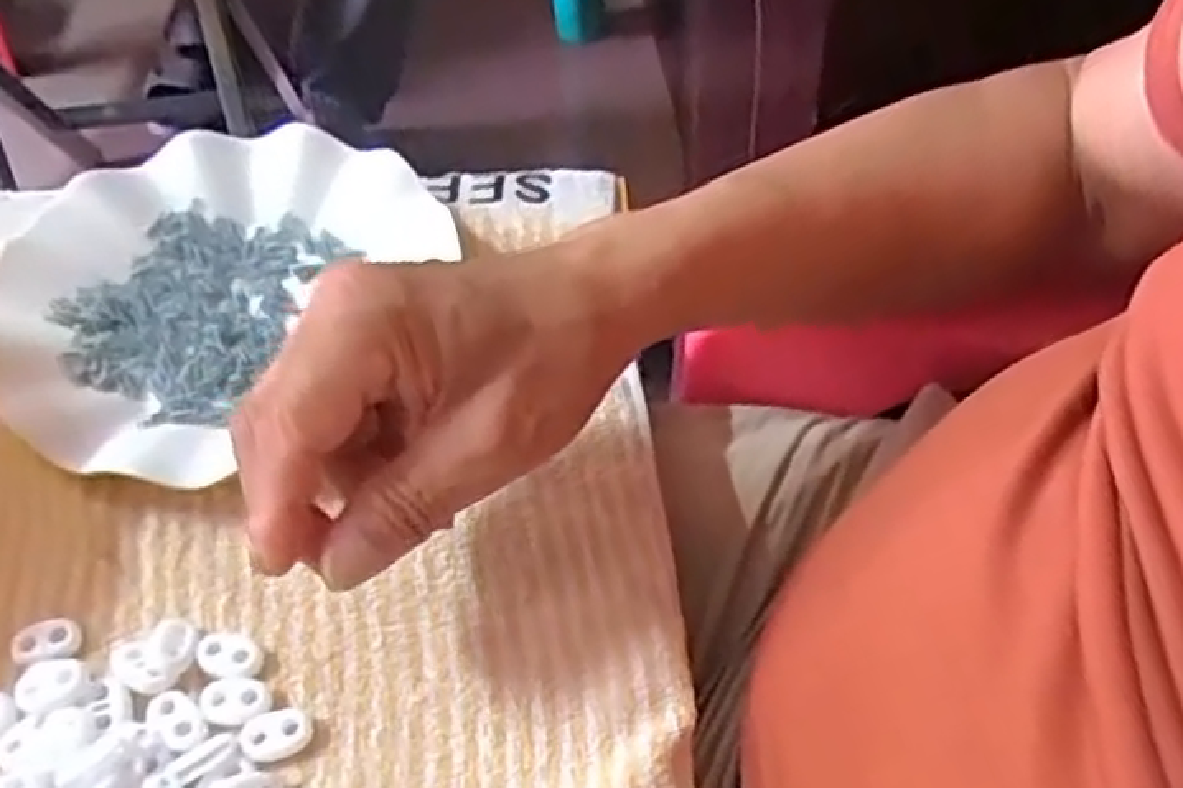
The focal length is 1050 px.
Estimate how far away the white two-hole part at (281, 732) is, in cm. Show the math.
Edges: (240, 746), (314, 725)
Physical span ≈ 2.5 cm
Span in pixels = √((314 - 240)² + (746 - 725)²) = 77 px
Depth = focal length × physical span / span in pixels = 1050 × 2.5 / 77 = 34.1 cm
